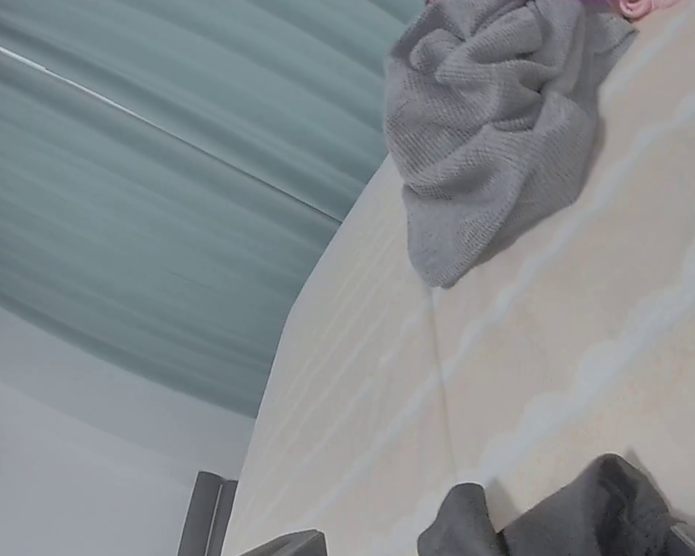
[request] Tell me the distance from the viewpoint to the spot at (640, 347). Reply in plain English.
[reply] From where the picture was taken, the spot at (640, 347) is about 9.7 cm away.
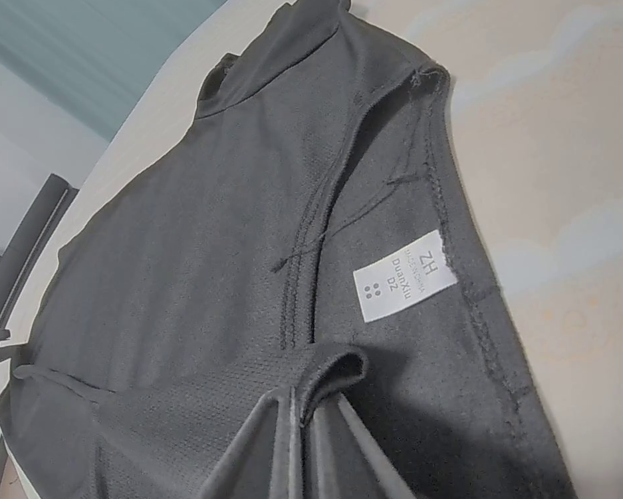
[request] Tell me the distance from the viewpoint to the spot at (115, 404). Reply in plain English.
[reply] From where the picture was taken, the spot at (115, 404) is about 16.0 cm away.
